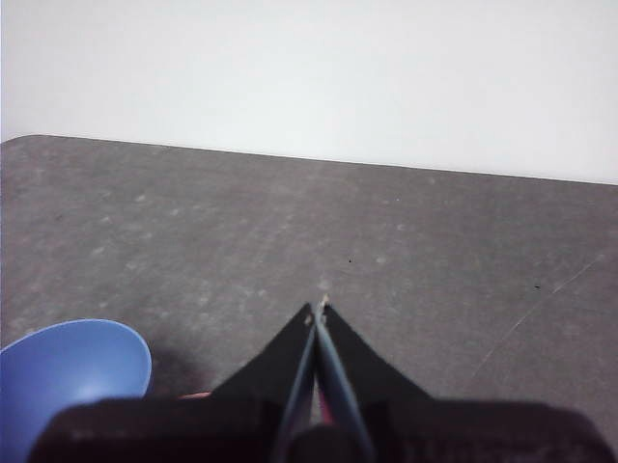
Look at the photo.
**Question:** Is it the point at 493,215 or the point at 56,326 that's closer to the camera?
**Answer:** The point at 56,326

**Question:** Is the point at 273,114 or is the point at 14,306 the farther one from the camera?
**Answer:** The point at 273,114

**Question:** Can you tell how far the point at 251,20 is from the camera in inches?
**Answer:** 28.3 inches

**Question:** Given the point at 514,304 and the point at 185,18, return the one farther from the camera.
**Answer:** The point at 185,18

